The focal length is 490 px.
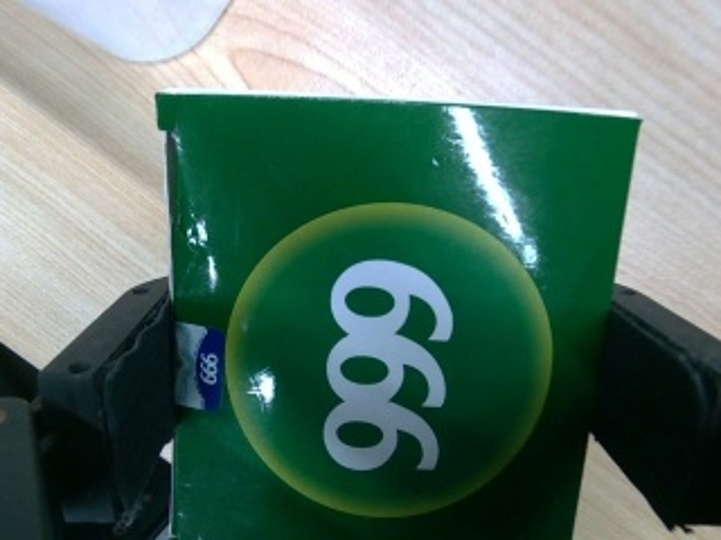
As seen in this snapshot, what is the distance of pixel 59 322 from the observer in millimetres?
169

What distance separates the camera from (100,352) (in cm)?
6.6

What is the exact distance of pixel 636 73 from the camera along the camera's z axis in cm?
16.1

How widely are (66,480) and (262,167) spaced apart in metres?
0.053

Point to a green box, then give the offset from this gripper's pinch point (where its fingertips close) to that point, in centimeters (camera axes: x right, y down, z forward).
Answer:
(395, 327), offset (0.4, 0.3, -3.2)

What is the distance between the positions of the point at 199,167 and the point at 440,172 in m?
0.038

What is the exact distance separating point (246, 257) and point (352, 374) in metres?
0.026

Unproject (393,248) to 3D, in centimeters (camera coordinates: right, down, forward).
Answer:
(0.5, -0.3, 7.9)

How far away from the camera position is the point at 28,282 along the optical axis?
0.167 meters

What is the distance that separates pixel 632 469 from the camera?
7.9 cm

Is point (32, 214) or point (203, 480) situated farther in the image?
point (32, 214)

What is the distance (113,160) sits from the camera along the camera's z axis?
16.3 centimetres

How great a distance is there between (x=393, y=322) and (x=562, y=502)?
1.80 inches

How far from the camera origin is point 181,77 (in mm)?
159

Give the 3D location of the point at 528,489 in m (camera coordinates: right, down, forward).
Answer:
(0.029, 0.039, 0.088)

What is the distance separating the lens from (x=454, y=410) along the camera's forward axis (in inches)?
3.29

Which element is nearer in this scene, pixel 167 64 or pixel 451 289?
pixel 451 289
